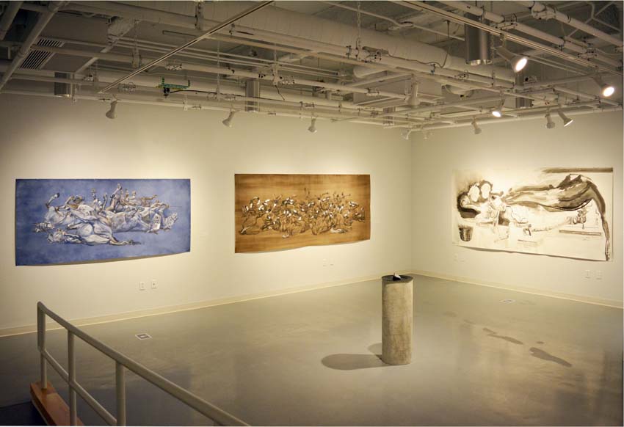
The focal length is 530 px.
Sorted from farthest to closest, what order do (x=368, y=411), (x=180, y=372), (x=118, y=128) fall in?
(x=118, y=128)
(x=180, y=372)
(x=368, y=411)

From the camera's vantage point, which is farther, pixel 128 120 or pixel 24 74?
pixel 128 120

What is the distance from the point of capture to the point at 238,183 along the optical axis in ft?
31.3

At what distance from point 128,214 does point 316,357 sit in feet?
12.8

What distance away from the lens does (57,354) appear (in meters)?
6.53

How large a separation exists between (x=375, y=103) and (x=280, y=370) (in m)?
4.65

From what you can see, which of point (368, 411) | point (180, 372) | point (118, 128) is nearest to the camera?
point (368, 411)

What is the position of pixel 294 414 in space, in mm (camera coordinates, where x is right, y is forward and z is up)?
(-162, 4812, -1815)

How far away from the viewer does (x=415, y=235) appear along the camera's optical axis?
1236cm

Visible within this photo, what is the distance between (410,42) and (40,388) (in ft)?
18.2

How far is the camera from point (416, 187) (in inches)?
484

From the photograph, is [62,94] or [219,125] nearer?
[62,94]

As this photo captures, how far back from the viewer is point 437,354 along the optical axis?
255 inches

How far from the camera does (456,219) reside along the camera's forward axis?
11.4m

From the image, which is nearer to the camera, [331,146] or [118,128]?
[118,128]

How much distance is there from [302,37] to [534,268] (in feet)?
23.0

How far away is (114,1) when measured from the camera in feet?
14.0

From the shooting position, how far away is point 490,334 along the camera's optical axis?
7344mm

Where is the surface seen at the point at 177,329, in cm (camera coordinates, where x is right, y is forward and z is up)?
(-193, 766, -167)

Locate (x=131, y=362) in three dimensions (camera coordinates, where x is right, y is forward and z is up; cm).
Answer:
(-105, 311, -87)

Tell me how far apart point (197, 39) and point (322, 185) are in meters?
6.41

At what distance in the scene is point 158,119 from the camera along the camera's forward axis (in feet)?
28.2

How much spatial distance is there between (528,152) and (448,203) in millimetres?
2114
